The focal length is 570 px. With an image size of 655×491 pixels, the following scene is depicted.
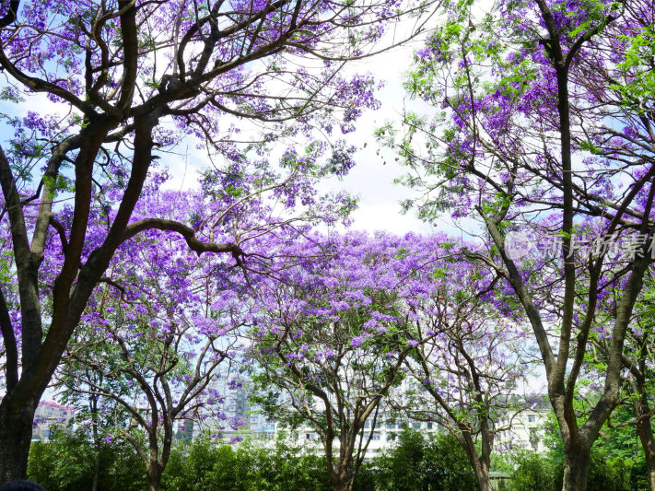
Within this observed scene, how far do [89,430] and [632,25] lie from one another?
438 inches

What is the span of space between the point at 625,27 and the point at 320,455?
31.0 feet

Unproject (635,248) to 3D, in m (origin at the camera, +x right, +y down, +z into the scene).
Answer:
(2.54, 0.02, 4.66)

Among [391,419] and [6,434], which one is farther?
[391,419]

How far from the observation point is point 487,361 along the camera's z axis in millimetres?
10710

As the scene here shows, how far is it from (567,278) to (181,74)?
128 inches

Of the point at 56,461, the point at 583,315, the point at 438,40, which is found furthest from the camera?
the point at 56,461

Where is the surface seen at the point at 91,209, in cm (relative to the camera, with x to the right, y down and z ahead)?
(-284, -43, 694)

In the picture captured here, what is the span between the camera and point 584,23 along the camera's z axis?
3956 mm

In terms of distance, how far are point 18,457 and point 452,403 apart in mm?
8540

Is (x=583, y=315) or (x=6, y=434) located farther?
(x=583, y=315)

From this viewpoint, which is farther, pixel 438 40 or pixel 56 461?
pixel 56 461

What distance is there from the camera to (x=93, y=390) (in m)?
10.9

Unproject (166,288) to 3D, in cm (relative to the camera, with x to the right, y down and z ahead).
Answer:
(-252, 68, 899)

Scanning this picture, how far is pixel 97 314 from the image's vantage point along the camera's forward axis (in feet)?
27.6

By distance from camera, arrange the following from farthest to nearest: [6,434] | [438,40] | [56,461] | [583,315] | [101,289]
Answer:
[56,461] → [101,289] → [583,315] → [438,40] → [6,434]

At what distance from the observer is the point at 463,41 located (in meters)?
4.72

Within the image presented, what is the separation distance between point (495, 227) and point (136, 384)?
8.29 meters

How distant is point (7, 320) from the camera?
13.3ft

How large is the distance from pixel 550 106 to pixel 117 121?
4.16 m

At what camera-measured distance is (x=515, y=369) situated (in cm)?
1051

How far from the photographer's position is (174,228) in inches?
183

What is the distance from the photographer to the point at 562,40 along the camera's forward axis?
5.44 m
